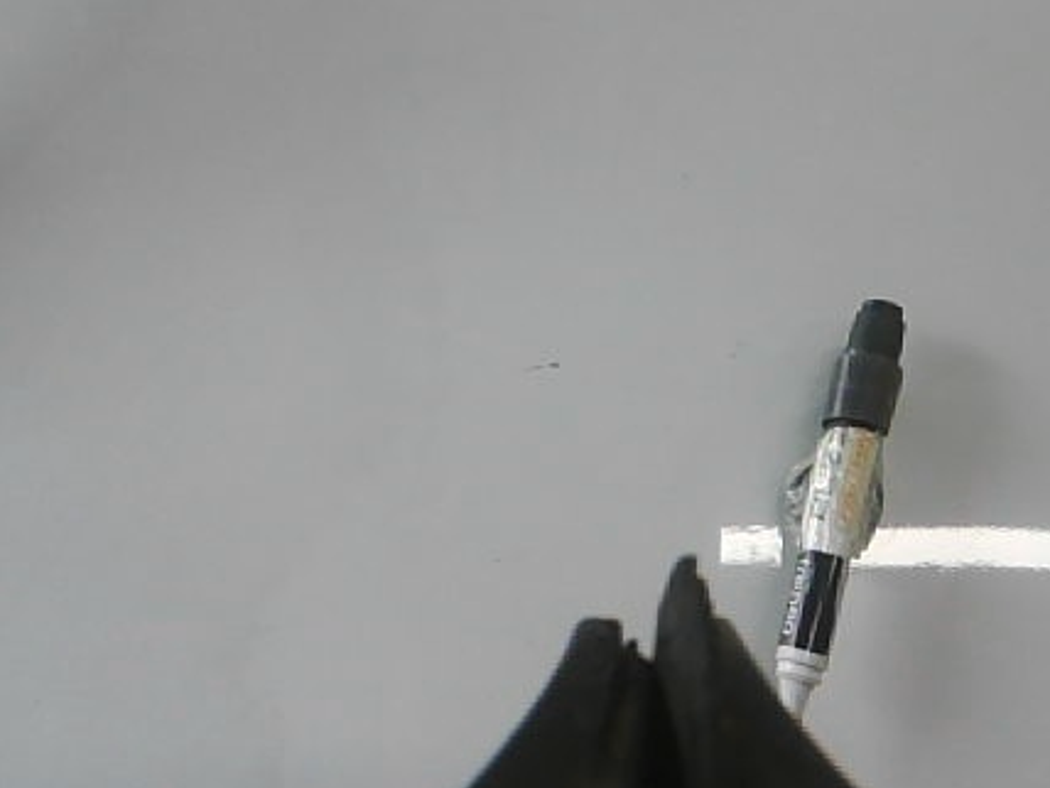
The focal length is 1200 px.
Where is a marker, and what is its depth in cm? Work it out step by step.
Location: (867, 379)
Edges: (805, 502), (870, 515)
Apparent size = sqrt((870 - 805)^2 + (515 - 502)^2) = 66 px
Real size ≈ 1.9 cm
Depth = focal length * real size / apparent size = 1200 * 1.9 / 66 = 34.5 cm
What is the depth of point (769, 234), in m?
0.387
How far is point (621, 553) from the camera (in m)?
0.368
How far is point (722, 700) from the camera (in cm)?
10.1
